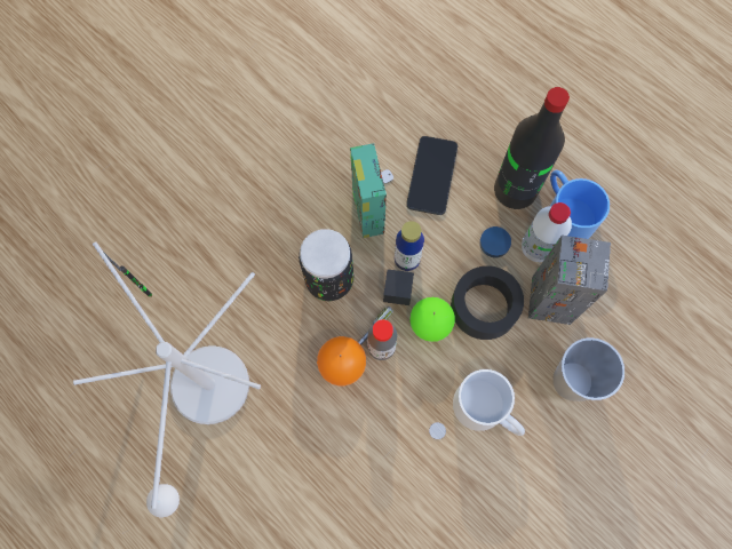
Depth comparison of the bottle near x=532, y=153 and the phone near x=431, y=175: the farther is the phone.
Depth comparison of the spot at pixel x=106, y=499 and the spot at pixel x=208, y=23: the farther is the spot at pixel x=208, y=23.
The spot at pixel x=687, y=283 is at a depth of 1.22 metres.
